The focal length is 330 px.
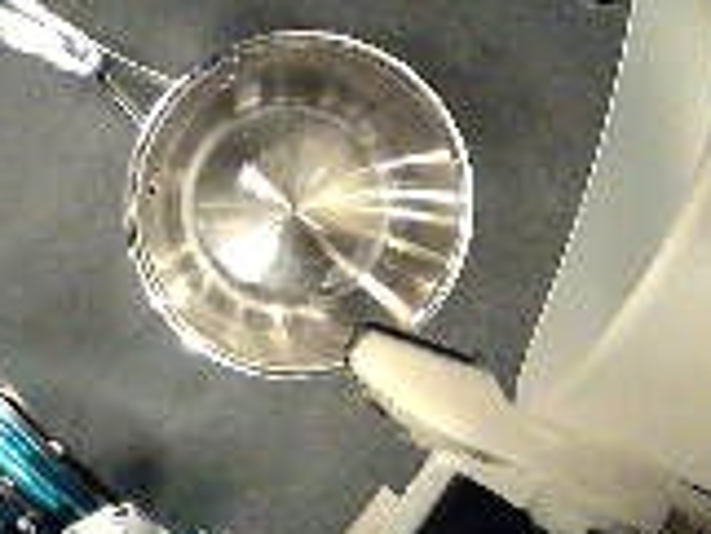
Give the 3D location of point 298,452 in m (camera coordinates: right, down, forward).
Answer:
(-0.052, 0.167, 0.274)

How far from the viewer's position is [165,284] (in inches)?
6.06

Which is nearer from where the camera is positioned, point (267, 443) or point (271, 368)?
point (271, 368)

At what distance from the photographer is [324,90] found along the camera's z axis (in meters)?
0.198

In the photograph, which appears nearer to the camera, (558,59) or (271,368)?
(271,368)

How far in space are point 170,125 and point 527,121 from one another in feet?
0.915

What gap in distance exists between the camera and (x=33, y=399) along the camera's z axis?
0.646ft

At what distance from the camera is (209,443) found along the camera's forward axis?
9.80 inches

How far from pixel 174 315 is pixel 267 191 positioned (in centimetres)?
11.1

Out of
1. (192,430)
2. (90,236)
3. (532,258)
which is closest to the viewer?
(90,236)

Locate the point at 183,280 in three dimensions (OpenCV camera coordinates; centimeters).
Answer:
(-9.3, 0.4, 17.1)

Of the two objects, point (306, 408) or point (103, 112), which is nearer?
point (103, 112)

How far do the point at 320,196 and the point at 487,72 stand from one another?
17.9 cm

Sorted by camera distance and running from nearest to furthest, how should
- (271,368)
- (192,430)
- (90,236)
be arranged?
(271,368), (90,236), (192,430)

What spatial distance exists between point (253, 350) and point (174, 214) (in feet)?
0.292

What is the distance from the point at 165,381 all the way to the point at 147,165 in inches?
6.85

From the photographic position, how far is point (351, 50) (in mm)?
160

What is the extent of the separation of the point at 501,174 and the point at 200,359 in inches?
11.35

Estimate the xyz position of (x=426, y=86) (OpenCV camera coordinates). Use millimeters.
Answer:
(36, -94, 166)

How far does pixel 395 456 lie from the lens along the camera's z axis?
0.303 meters

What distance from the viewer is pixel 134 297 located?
21.8cm

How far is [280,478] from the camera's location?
0.897 feet

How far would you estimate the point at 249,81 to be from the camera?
0.168 m
